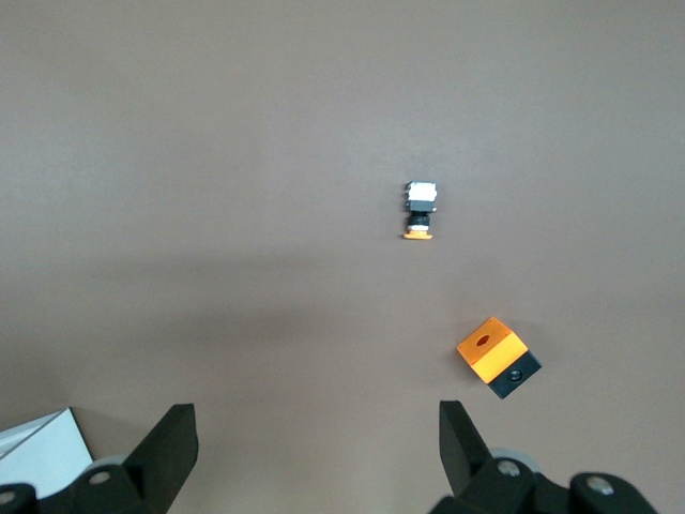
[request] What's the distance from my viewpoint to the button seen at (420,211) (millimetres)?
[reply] about 565 millimetres
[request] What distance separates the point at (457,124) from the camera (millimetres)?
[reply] about 562 millimetres
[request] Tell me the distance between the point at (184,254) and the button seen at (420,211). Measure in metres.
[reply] about 0.336 metres
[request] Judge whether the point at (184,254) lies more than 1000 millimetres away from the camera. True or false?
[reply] false
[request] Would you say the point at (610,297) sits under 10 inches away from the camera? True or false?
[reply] false
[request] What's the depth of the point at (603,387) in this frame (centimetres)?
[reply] about 62.0 centimetres
